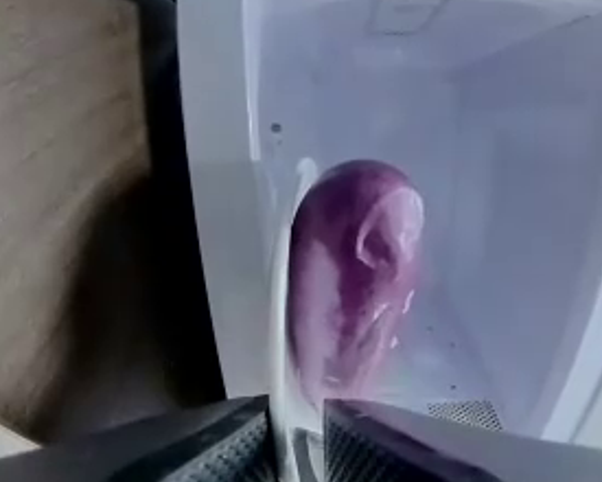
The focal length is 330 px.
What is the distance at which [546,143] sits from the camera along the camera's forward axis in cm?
18.4

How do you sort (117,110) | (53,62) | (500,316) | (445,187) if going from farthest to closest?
(445,187)
(500,316)
(117,110)
(53,62)

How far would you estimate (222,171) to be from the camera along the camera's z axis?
0.140 meters

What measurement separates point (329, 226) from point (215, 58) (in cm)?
8.4

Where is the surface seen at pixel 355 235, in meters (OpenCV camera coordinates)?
(0.021, -0.002, 0.124)

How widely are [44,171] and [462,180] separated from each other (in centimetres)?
38.0

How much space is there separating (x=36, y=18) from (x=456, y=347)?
0.376 m

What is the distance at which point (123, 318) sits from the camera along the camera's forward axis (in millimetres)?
125

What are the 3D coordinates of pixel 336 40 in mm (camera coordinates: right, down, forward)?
(33, -189, 281)

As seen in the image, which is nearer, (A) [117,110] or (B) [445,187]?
(A) [117,110]

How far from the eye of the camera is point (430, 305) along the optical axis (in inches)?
14.99

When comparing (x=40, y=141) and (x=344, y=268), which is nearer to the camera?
(x=40, y=141)

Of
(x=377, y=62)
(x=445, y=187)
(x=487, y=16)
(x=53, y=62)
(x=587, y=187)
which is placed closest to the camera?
(x=53, y=62)

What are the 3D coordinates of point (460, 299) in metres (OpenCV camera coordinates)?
(0.187, 0.069, 0.364)

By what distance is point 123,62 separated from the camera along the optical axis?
0.384 feet

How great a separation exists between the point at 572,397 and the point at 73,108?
28.9cm

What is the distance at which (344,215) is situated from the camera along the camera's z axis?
124 millimetres

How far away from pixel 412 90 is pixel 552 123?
0.643 feet

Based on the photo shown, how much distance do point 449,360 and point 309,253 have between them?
0.795ft

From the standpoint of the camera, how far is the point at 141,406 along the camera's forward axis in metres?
0.137

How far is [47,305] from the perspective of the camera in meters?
0.087

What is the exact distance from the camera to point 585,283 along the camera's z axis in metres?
0.147

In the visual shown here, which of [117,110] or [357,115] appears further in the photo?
[357,115]
